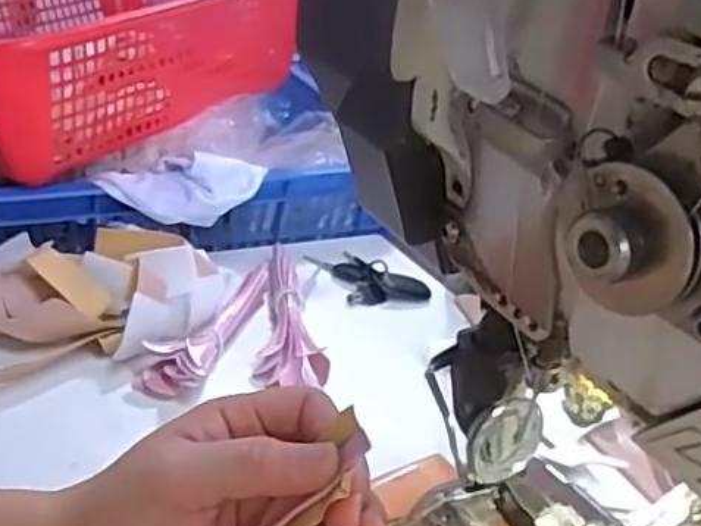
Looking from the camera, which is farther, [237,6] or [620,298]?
[237,6]

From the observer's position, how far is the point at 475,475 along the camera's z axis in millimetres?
268

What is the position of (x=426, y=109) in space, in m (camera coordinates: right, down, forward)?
(0.017, -0.035, 0.200)

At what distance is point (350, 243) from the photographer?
849 millimetres

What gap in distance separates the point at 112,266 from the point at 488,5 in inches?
17.83

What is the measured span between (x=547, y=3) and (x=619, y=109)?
28 mm

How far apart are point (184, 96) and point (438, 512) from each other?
568mm

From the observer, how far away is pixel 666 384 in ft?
0.592

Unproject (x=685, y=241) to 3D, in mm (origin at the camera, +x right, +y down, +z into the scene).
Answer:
(54, -3, 145)

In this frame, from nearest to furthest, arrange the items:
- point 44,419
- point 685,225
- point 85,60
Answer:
point 685,225
point 44,419
point 85,60

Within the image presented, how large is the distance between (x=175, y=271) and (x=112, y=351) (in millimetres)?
77

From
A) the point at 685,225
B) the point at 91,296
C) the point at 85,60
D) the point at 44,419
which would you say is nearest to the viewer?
the point at 685,225

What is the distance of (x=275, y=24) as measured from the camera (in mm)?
818

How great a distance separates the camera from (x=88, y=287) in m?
0.583

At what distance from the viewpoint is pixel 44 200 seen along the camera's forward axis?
65.6 cm

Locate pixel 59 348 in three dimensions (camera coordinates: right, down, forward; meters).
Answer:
(-0.209, 0.061, 0.567)

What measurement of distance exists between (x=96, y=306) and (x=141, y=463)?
1.047 feet

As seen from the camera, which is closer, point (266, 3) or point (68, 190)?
point (68, 190)

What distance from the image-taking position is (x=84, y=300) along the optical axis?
1.896ft

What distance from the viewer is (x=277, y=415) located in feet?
0.994

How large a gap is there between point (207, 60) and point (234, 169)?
0.112 metres

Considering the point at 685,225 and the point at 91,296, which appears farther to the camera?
the point at 91,296

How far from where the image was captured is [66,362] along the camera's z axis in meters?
0.562
